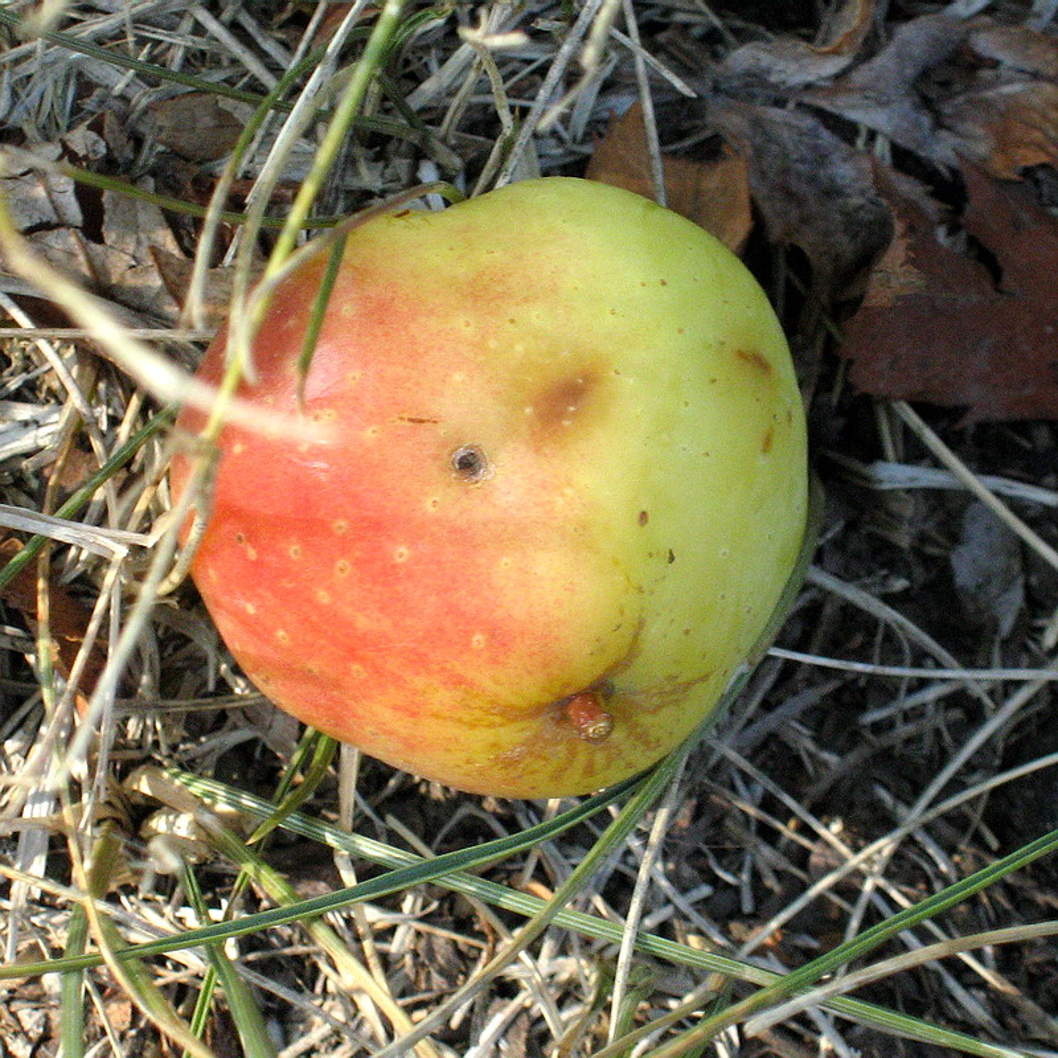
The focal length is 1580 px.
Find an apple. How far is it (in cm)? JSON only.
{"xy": [512, 489], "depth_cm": 15.2}
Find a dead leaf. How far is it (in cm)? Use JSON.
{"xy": [812, 192], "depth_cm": 20.7}
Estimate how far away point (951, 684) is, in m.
0.213
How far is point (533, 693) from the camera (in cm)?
15.7
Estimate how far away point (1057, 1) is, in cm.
21.5
